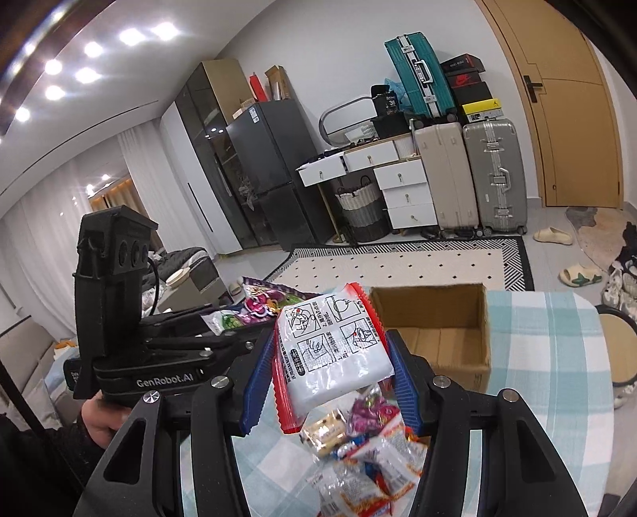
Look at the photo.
(1) For a 9 cm opening, is the white packet narrow enough?
Solution: yep
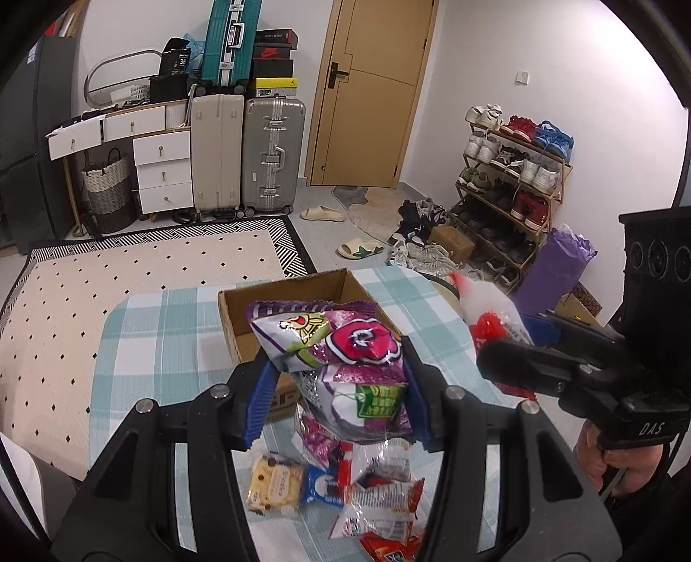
(2) For a 6 cm opening, is the purple bag narrow enough?
Solution: yep
